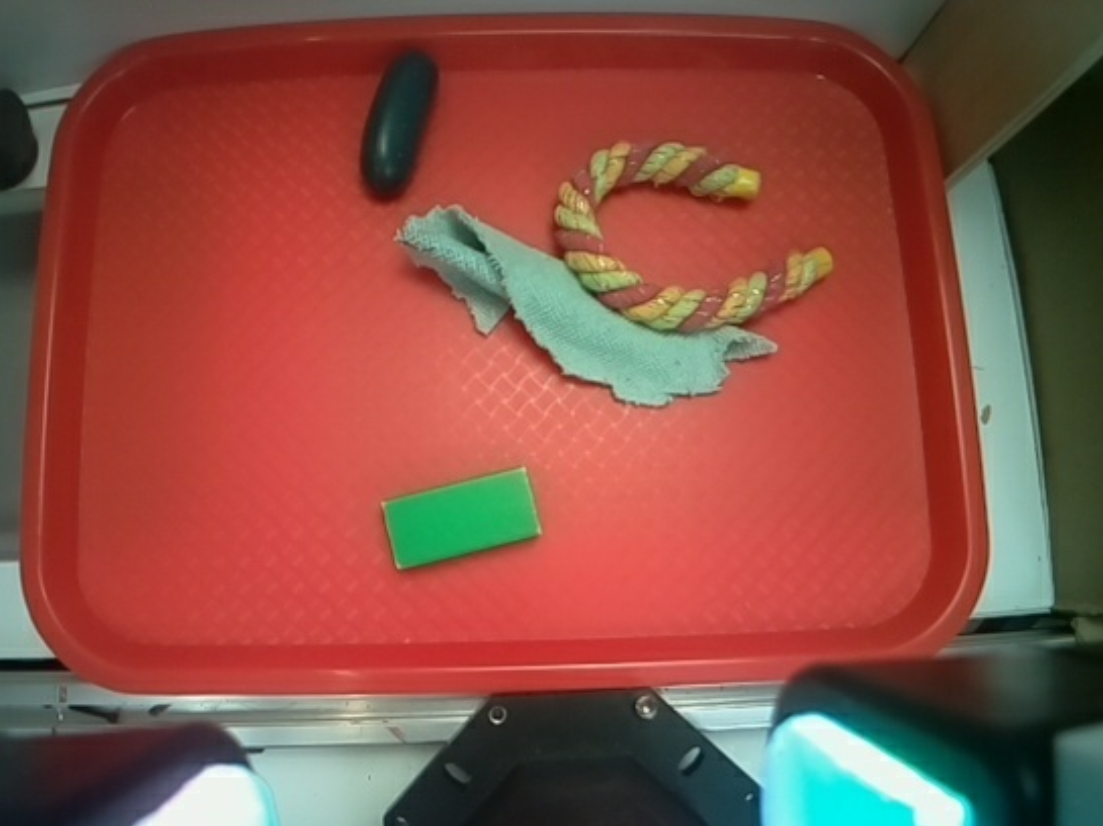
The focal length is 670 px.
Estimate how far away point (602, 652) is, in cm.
26.5
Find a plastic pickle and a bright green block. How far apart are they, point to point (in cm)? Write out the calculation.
Plastic pickle: at (397, 120), depth ≈ 27.0 cm
Bright green block: at (458, 521), depth ≈ 26.7 cm
Offset across the image ≈ 16.7 cm
Depth offset = 27.0 - 26.7 = 0.3 cm
Total distance = √(offset across the image² + depth offset²) = √(16.7² + 0.3²) = 16.7 cm
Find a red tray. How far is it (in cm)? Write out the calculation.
Location: (233, 446)
Edge pixels: (33, 359), (966, 350)
Apparent span = √((966 - 33)² + (359 - 350)²) = 933 px
Actual span ≈ 38.8 cm
Distance from the camera = focal length · actual span / apparent span = 670 · 38.8 / 933 = 27.9 cm
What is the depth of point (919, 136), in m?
0.278
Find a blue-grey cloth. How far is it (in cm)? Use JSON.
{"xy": [577, 304], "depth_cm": 26.3}
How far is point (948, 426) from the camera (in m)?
0.273
